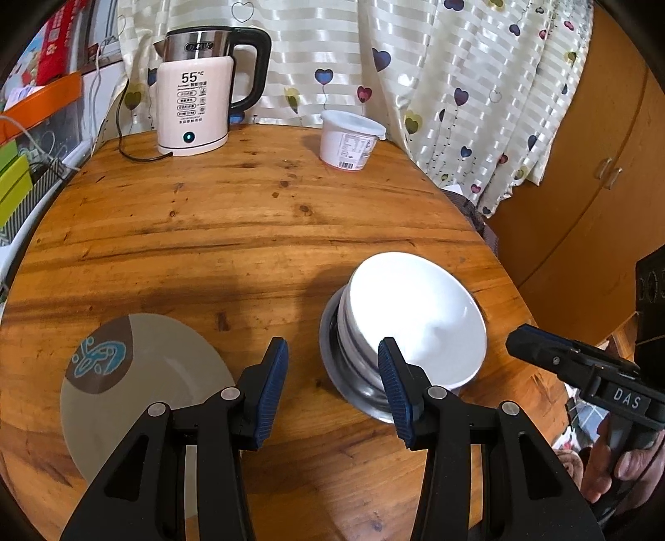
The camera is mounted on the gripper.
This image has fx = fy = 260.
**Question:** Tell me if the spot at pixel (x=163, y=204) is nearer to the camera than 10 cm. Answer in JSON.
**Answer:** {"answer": false}

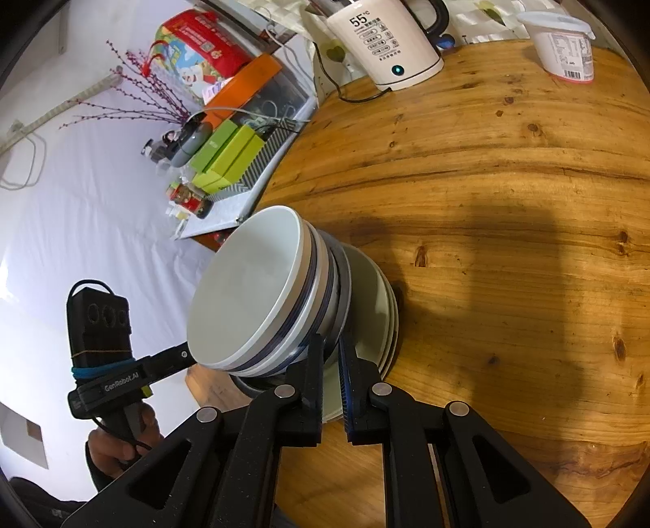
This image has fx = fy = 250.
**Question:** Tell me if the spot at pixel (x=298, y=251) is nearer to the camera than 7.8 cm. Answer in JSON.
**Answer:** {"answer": false}

